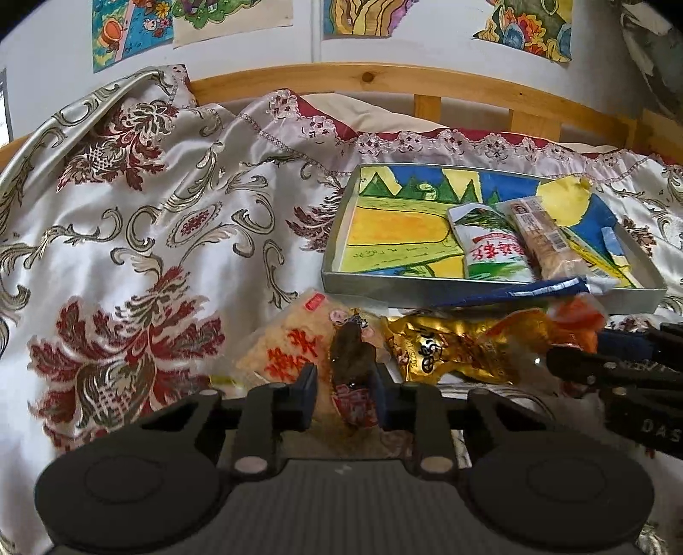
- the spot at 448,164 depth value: 42.7 centimetres
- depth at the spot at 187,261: 23.3 centimetres
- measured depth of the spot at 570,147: 43.2 centimetres
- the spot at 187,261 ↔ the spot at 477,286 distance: 23.0 centimetres
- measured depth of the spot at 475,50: 43.8 centimetres
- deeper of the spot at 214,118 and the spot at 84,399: the spot at 214,118
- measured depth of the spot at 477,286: 22.8 centimetres
